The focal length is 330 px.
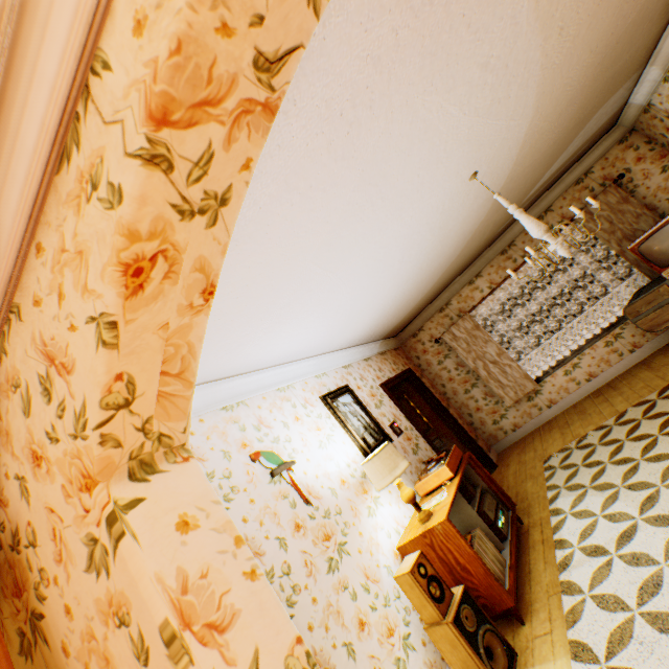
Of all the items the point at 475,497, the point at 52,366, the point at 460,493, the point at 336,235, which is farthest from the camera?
the point at 475,497

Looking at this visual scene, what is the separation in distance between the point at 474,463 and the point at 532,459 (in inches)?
73.0

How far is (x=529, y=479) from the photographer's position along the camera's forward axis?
4.90 meters

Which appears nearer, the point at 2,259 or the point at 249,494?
the point at 2,259

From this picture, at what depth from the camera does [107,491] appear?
0.91 meters

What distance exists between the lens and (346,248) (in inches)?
110

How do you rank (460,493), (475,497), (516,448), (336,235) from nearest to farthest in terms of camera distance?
(336,235)
(460,493)
(475,497)
(516,448)

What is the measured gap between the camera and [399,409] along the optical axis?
17.8 feet

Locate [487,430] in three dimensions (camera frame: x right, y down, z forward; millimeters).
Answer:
(3192, 1994, 6973)

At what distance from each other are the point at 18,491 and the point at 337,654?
2.25 m

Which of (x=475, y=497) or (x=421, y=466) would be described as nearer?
(x=475, y=497)

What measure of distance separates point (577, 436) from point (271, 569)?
15.8 ft

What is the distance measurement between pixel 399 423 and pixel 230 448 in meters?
2.97

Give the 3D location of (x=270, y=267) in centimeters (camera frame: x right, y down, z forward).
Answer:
(-44, -46, 228)

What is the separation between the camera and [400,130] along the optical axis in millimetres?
2057

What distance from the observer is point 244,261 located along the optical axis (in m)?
2.06

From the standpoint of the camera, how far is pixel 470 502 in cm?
389

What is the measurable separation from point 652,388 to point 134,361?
6.17 m

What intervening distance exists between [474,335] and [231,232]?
6.68m

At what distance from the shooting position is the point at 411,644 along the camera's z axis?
266cm

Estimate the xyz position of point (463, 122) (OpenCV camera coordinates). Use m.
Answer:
(0.95, -1.56, 2.46)

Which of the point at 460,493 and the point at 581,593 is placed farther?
the point at 460,493

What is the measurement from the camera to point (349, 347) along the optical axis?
562cm
